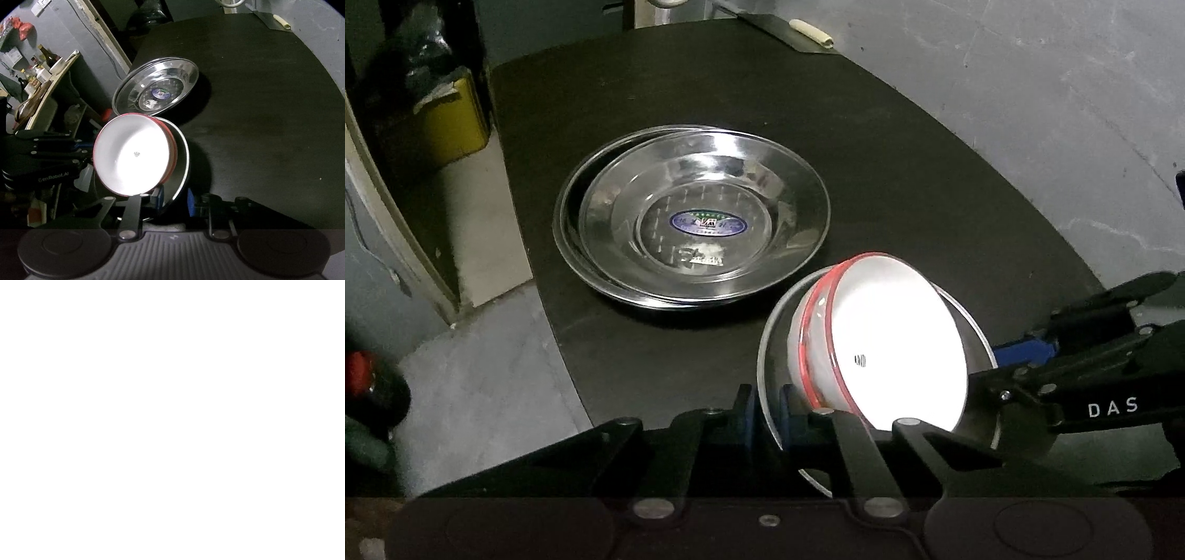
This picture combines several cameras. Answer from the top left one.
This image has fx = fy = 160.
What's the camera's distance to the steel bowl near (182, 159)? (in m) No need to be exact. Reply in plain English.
Measured from the camera, the steel bowl near (182, 159) is 0.16 m away.
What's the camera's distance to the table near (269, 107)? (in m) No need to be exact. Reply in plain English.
Measured from the camera, the table near (269, 107) is 0.21 m away.
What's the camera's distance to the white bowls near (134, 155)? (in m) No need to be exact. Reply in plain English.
Measured from the camera, the white bowls near (134, 155) is 0.17 m away.
